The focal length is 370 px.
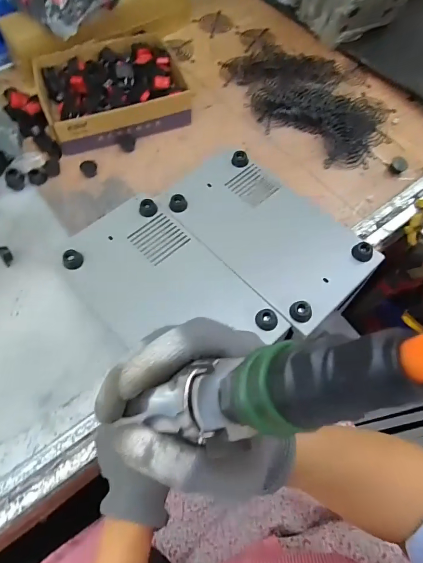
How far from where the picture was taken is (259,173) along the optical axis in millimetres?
526

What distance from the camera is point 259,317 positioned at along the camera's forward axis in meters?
0.420

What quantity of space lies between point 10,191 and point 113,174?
0.475 feet

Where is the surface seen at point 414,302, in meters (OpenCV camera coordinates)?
(0.476, 0.050, 0.867)

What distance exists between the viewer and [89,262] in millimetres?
464

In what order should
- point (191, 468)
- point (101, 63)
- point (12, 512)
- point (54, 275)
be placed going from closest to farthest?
point (191, 468), point (12, 512), point (54, 275), point (101, 63)

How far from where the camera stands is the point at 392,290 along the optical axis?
0.759 m

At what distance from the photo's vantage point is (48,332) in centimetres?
43.3

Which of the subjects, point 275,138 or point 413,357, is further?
point 413,357

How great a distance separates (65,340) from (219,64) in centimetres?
53.7

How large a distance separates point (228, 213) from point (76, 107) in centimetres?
29.4

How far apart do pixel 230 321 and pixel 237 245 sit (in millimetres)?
106

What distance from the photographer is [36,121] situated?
564 millimetres

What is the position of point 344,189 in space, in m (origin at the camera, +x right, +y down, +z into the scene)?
(0.193, -0.133, 0.533)

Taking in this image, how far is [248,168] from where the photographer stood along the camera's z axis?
526 mm

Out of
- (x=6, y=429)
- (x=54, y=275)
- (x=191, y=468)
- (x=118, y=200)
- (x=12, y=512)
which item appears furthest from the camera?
(x=118, y=200)

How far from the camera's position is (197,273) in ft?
1.498

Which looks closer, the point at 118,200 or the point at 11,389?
the point at 11,389

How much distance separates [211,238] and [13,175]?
29.1 cm

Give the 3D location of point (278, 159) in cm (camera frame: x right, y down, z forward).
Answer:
(10.1, -18.4, 55.5)

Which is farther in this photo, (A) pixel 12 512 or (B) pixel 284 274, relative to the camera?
(B) pixel 284 274

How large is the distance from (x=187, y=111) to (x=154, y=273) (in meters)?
0.283

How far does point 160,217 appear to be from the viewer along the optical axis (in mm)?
492
